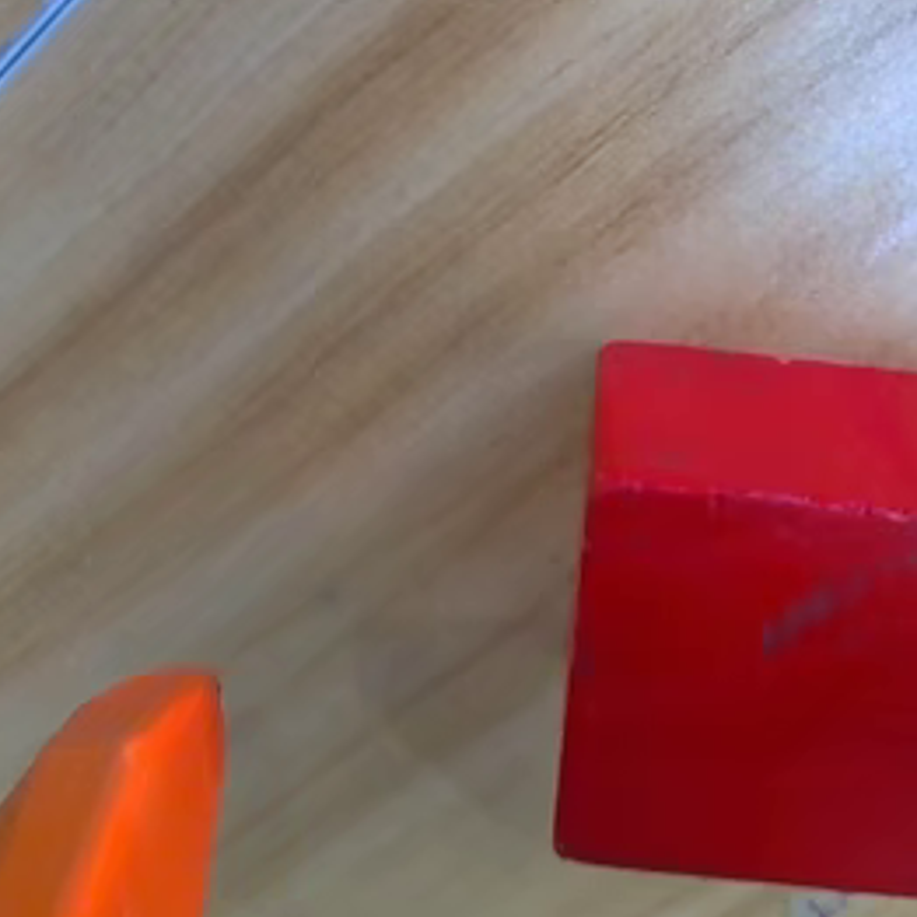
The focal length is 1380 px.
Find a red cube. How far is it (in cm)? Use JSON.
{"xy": [813, 568], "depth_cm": 11.6}
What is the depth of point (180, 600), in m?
0.168
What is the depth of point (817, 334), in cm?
14.8
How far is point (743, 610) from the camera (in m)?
0.119
